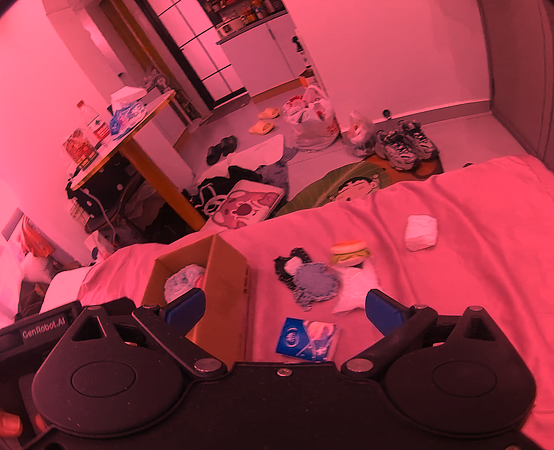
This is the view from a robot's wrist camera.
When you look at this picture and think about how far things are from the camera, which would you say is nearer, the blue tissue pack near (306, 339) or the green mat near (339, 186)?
the blue tissue pack
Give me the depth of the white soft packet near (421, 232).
29.6 cm
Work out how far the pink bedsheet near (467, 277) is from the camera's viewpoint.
24.7 cm
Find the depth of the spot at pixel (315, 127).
122.2 cm
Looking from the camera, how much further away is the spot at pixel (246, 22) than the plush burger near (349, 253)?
150.0 cm
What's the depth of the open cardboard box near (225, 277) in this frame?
34.2 cm
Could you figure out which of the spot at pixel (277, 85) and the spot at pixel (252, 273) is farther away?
the spot at pixel (277, 85)
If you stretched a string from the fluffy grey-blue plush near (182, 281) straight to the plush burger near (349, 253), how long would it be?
26.1 cm
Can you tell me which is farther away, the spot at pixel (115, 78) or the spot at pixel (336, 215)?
the spot at pixel (115, 78)
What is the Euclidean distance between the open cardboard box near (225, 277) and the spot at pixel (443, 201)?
32.3 cm
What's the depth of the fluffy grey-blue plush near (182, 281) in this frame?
38.7 cm
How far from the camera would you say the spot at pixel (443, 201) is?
31.5 cm
